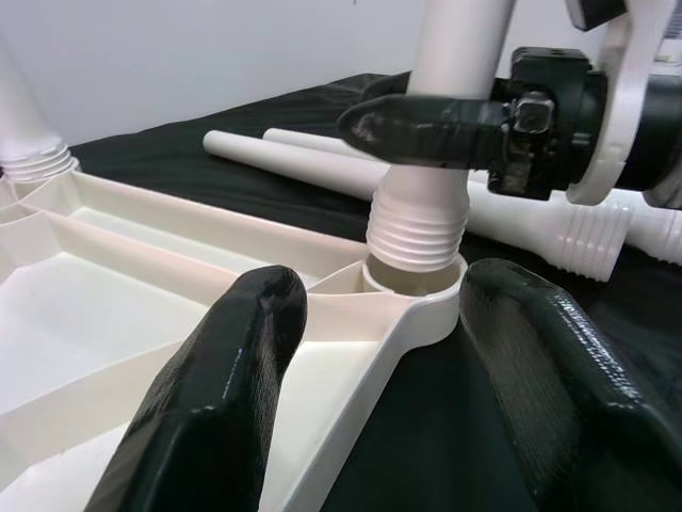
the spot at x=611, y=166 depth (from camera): 14.7cm
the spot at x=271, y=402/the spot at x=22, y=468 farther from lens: the spot at x=22, y=468
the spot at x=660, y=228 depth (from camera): 27.7cm
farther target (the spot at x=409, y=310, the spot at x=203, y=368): the spot at x=409, y=310
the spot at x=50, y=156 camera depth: 36.1cm
